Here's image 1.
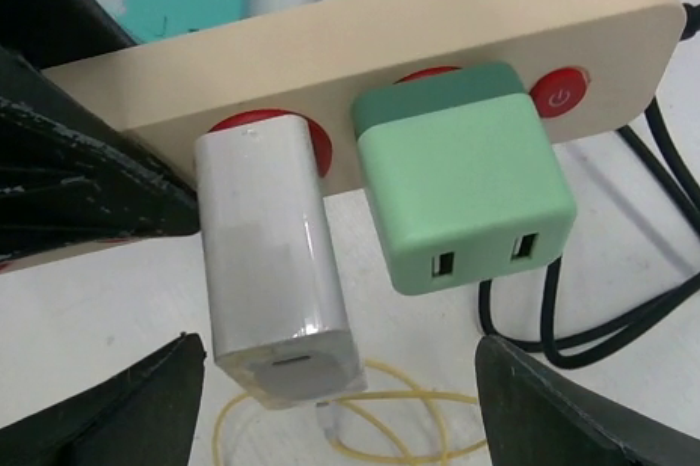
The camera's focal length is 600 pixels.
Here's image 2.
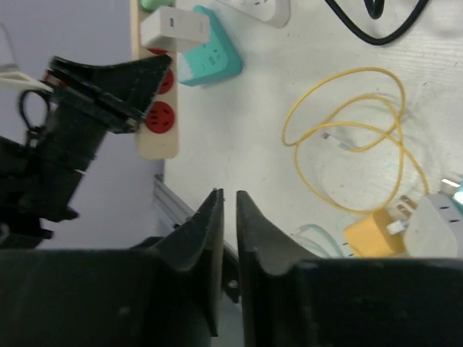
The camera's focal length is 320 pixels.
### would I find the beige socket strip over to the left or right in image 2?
left

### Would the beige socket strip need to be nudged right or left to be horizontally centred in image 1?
left

